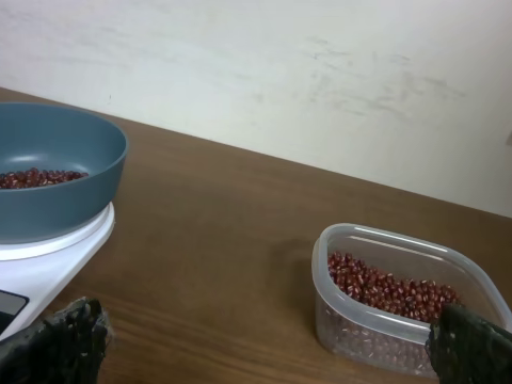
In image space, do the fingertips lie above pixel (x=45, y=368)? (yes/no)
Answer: Yes.
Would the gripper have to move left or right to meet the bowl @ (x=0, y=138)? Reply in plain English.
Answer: Measured against the claw, the bowl @ (x=0, y=138) lies left.
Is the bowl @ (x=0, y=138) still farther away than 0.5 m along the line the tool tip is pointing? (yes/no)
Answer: no
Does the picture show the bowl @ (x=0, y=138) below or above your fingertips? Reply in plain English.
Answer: The bowl @ (x=0, y=138) appears above the fingertips in the picture.
